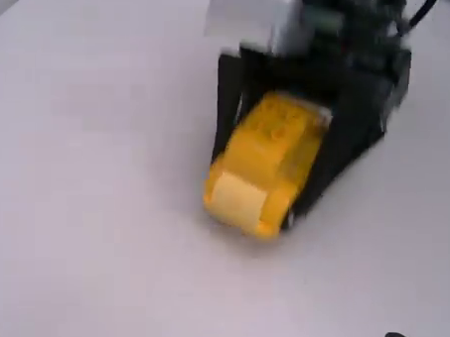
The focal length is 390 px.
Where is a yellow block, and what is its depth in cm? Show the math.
Pixel: (258, 176)
Edge pixels: (233, 225), (295, 100)
Span in pixels = √((295 − 233)² + (225 − 100)²) = 140 px
Actual span ≈ 8.4 cm
Distance from the camera = focal length × actual span / span in pixels = 390 × 8.4 / 140 = 23.4 cm
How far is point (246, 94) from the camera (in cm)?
23.7
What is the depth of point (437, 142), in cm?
31.1
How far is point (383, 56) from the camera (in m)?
0.200
